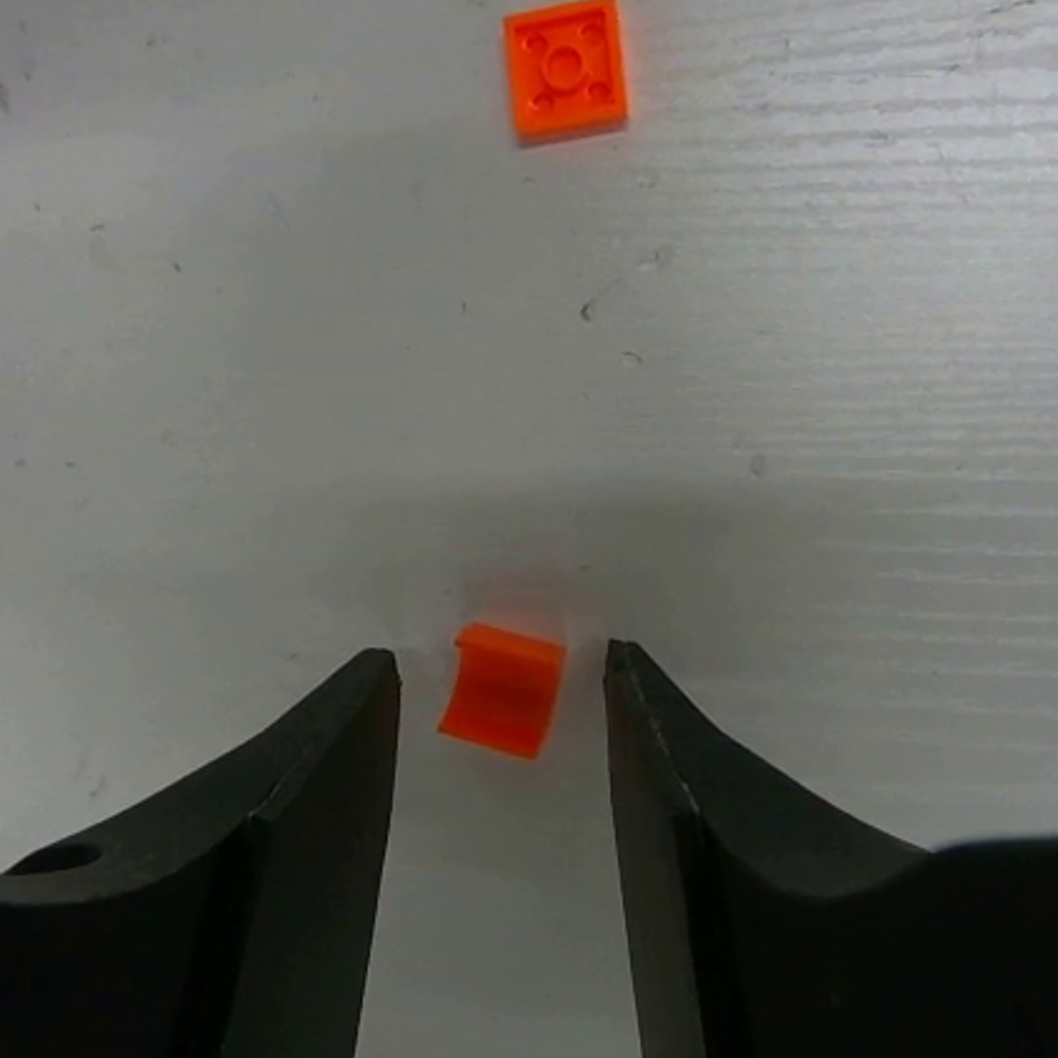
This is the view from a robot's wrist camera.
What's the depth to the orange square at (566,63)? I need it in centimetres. Approx. 13.8 cm
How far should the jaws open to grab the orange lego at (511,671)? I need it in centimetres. Approx. 1.5 cm
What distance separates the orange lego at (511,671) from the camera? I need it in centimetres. Approx. 15.2 cm
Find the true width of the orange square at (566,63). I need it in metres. Approx. 0.016 m
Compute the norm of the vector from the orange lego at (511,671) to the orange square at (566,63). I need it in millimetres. Approx. 88 mm
